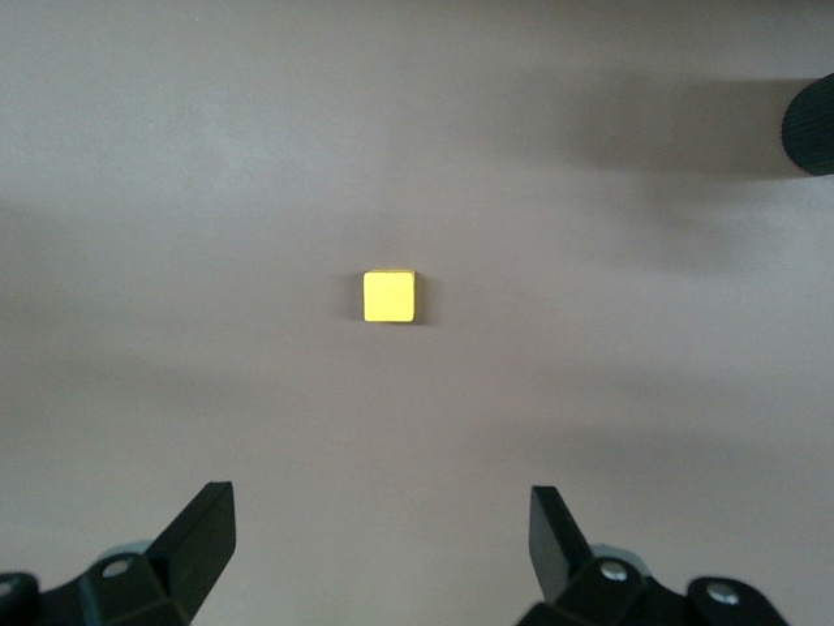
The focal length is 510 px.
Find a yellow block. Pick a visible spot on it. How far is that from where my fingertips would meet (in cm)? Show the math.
Where the fingertips would meet: pixel (387, 498), depth ~ 16.4 cm
Yellow block: pixel (388, 287), depth ~ 51.0 cm
Ahead = object depth - fingertip depth = 51.0 - 16.4 = 34.6 cm
Right of the fingertips ~ -2.1 cm
Down from the fingertips ~ -8.7 cm
Straight-line distance = sqrt(ahead**2 + right**2 + down**2) = sqrt(34.6**2 + (-2.1)**2 + (-8.7)**2) = 35.7 cm
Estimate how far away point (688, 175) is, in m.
0.52
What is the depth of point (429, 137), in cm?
52.8
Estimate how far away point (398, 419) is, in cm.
57.8
